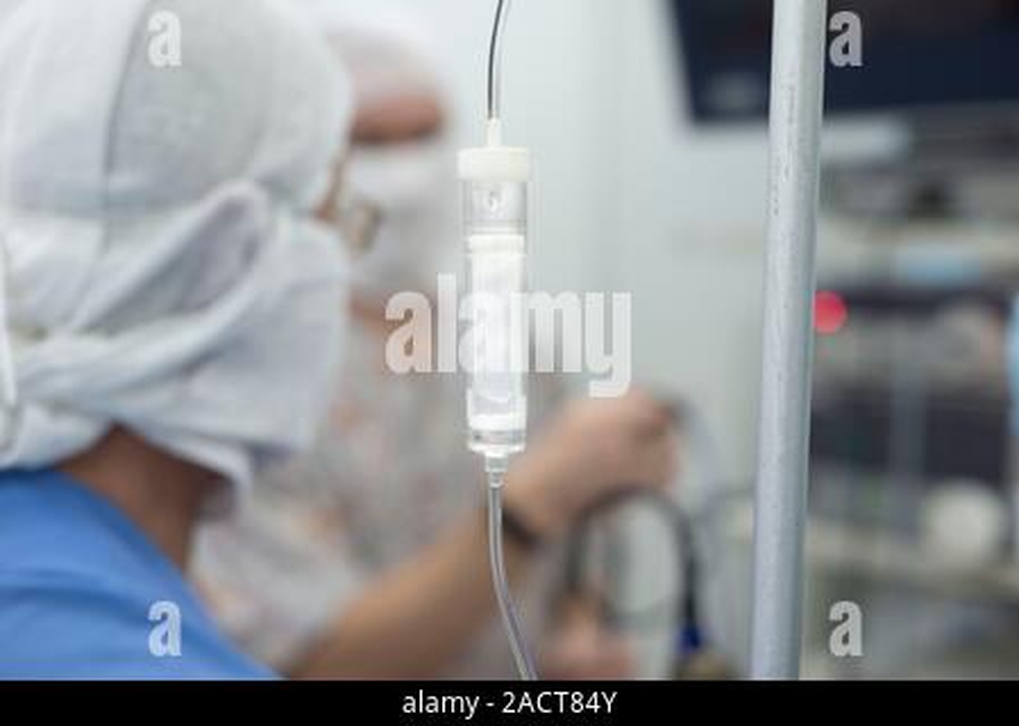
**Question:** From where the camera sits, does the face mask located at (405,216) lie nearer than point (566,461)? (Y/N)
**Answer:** N.

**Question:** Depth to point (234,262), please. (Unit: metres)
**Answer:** Approx. 1.024 metres.

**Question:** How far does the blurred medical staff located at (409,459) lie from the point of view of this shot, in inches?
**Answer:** Approx. 60.4 inches.

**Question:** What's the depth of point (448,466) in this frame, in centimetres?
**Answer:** Approx. 154.4 centimetres.

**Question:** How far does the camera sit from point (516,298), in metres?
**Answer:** Approx. 0.866 metres.

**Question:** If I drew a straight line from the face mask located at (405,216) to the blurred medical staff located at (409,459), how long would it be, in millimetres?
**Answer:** Approx. 238 millimetres.

